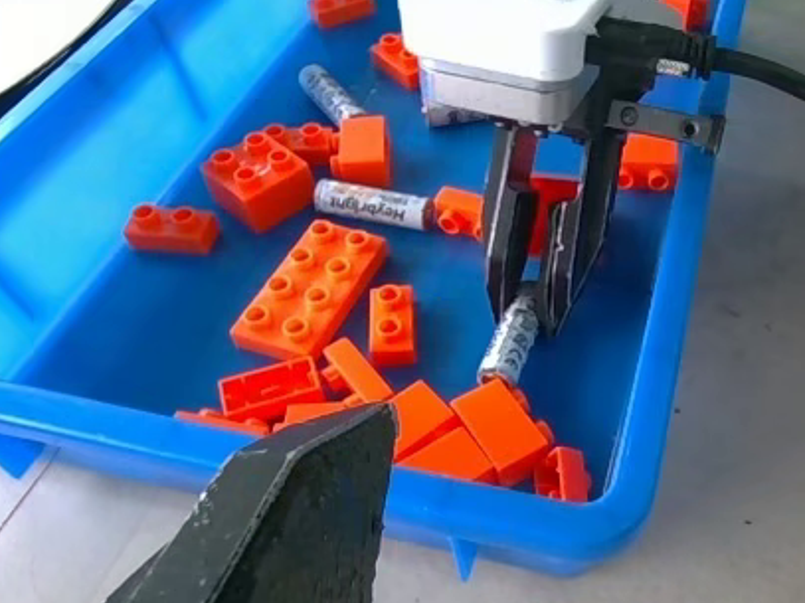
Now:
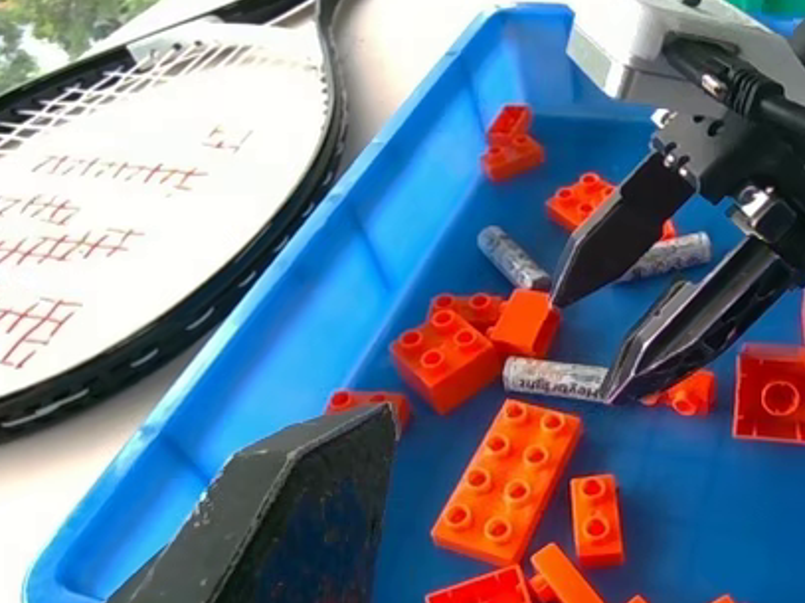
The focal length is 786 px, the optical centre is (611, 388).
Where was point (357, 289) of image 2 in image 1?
[163, 104]
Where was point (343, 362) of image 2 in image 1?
[150, 177]
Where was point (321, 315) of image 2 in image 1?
[123, 124]
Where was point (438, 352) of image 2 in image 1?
[250, 169]
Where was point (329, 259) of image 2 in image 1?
[131, 68]
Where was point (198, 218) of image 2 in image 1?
out of view
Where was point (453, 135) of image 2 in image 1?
out of view
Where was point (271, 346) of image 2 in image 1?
[65, 144]
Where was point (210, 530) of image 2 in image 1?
on the gripper
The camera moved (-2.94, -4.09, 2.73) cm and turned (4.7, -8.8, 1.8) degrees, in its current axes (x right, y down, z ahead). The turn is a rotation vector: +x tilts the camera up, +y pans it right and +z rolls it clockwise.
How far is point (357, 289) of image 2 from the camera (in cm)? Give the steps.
In image 1: (163, 104)
Lens distortion: too large to triangulate
Depth by eye ≈ 30.7 cm
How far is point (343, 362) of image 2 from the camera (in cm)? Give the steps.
In image 1: (150, 177)
Lens distortion: too large to triangulate
Depth by eye ≈ 30.5 cm
